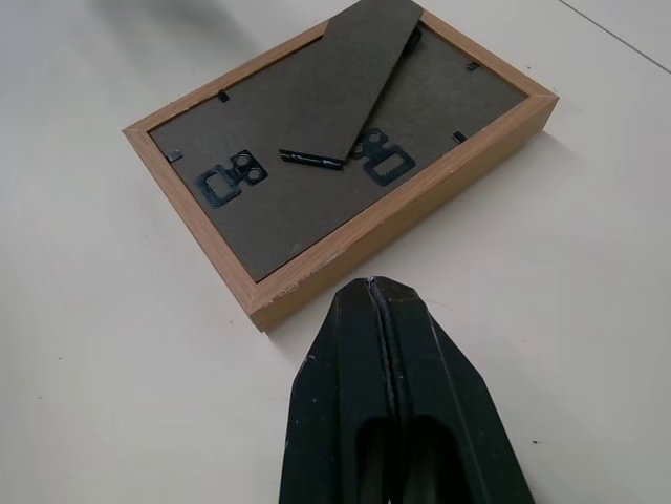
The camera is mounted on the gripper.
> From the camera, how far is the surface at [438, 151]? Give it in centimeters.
17.5 centimeters
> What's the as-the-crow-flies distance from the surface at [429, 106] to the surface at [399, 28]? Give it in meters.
0.049 meters
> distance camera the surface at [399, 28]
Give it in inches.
8.0 inches
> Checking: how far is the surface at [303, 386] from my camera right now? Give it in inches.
2.6 inches
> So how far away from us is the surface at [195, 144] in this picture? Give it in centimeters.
18.6 centimeters
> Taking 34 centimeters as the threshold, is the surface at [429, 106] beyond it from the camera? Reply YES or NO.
NO
